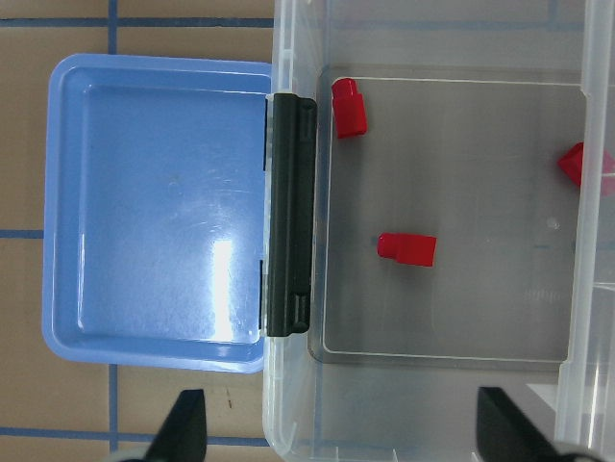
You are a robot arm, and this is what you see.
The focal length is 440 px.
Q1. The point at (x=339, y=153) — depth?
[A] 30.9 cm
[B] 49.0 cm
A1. B

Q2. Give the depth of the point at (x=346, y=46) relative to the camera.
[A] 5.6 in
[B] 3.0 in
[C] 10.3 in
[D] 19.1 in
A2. D

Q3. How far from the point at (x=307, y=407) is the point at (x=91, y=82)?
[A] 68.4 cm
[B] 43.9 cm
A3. B

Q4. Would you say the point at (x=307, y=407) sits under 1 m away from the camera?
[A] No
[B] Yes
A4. B

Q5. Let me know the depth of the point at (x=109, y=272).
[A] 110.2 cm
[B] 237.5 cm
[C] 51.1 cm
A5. C

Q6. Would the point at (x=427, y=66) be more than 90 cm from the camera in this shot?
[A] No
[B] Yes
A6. A

